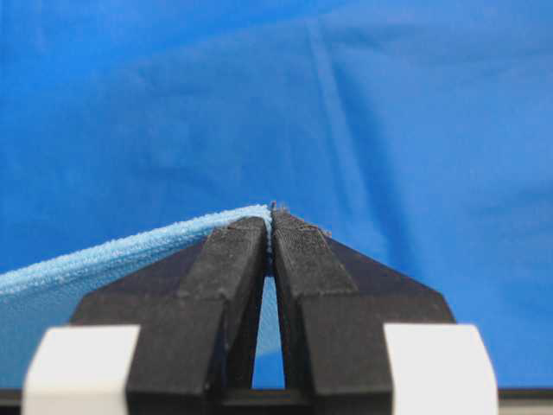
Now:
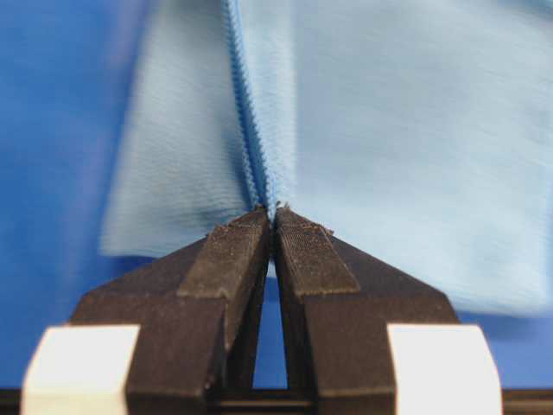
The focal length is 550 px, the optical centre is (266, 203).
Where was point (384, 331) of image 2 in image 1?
on the gripper
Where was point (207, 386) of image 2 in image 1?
on the gripper
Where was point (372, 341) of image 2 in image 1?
on the gripper
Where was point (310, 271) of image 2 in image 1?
on the gripper
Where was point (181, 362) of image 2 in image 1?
on the gripper
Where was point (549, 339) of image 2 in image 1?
out of view
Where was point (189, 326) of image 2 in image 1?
on the gripper
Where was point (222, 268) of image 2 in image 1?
on the gripper
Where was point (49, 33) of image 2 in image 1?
out of view
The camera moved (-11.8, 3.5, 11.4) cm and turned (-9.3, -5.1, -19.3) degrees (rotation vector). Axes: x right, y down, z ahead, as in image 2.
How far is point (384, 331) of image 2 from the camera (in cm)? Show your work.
Same point in image 1: it moves with the camera, so can't triangulate
Depth by eye ≈ 8.5 cm
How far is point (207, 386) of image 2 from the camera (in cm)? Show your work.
Same point in image 1: it moves with the camera, so can't triangulate
Depth by eye ≈ 7.6 cm
